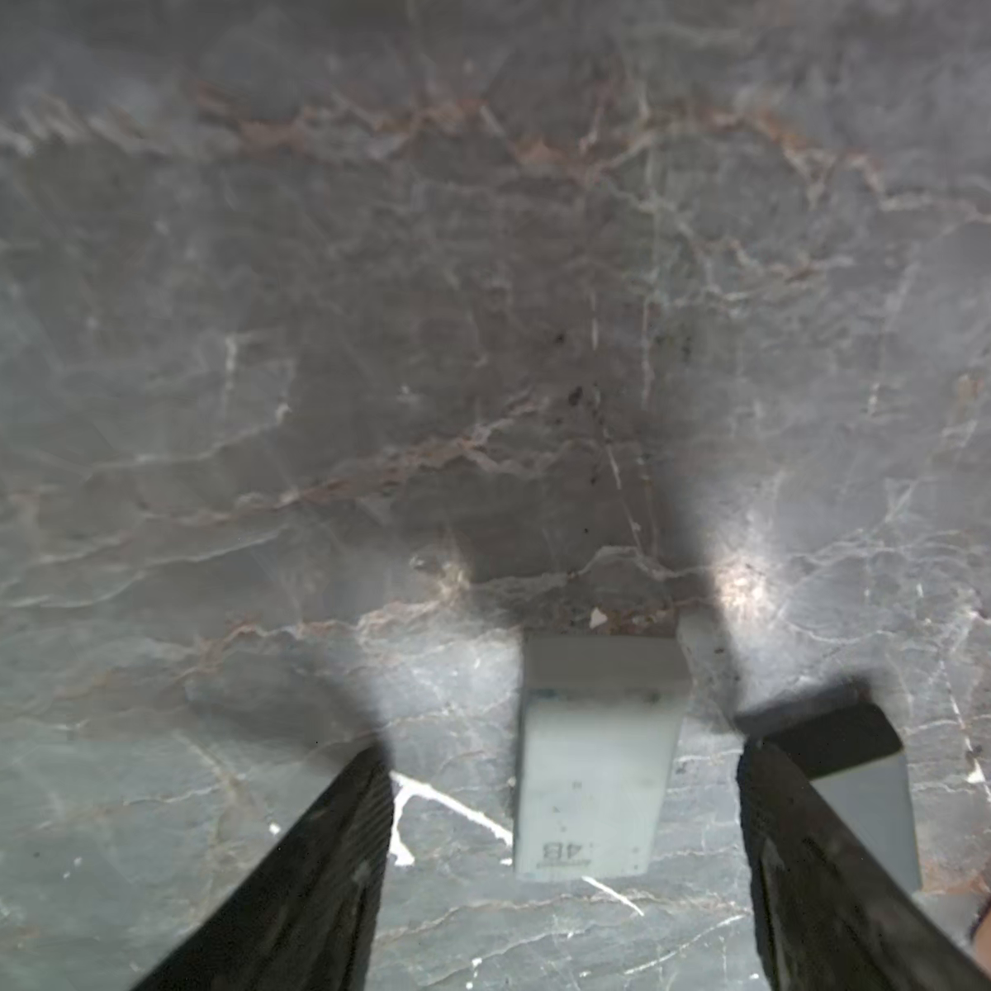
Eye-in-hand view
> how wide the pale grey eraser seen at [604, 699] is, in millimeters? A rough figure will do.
24 millimeters.
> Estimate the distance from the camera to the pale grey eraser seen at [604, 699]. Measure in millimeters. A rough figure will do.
81 millimeters.
